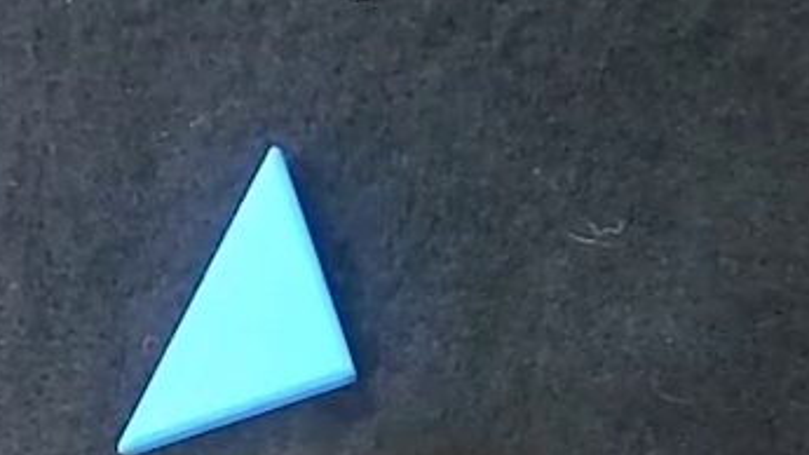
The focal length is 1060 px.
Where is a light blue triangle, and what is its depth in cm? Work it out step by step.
Pixel: (249, 320)
Edges: (192, 297), (355, 381)
Span in pixels = √((355 − 192)² + (381 − 297)²) = 183 px
Real span ≈ 2.4 cm
Depth = focal length × real span ÷ span in pixels = 1060 × 2.4 ÷ 183 = 13.9 cm
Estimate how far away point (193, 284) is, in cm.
15.2
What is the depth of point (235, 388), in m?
0.138
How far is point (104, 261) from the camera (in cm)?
15.5
